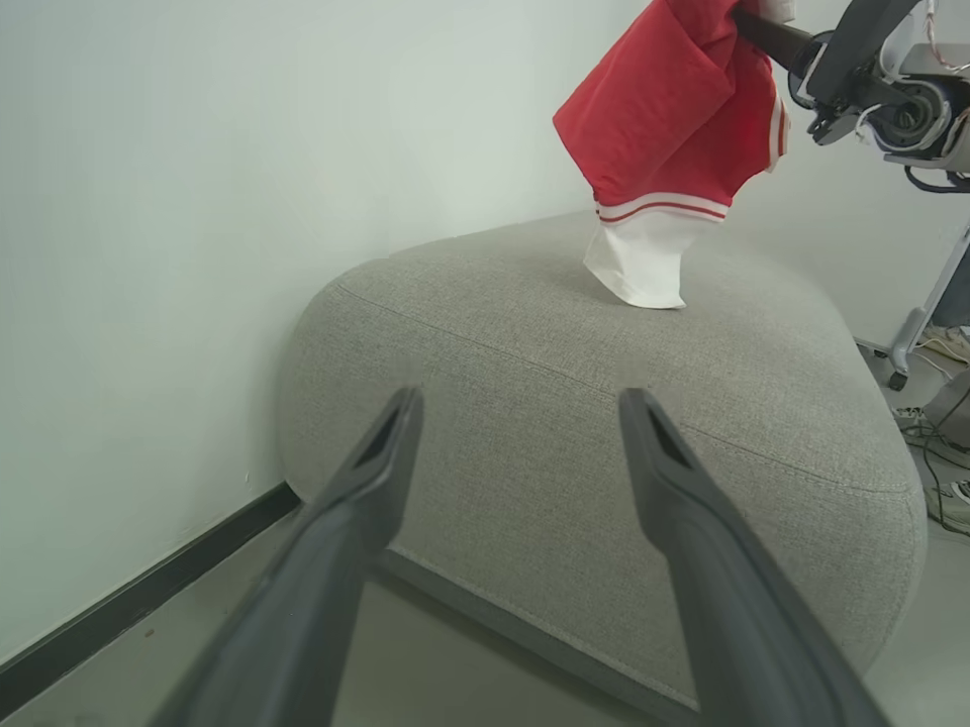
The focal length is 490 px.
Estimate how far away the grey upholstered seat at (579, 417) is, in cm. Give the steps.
Real span ~ 51.6 cm
Edge pixels: (329, 283), (911, 596)
Span in the image = sqrt((911 - 329)**2 + (596 - 283)**2) = 661 px
Depth = focal length * real span / span in the image = 490 * 51.6 / 661 = 38.3 cm
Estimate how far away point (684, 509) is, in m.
0.103
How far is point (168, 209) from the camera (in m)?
0.346
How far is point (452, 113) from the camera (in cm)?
59.1
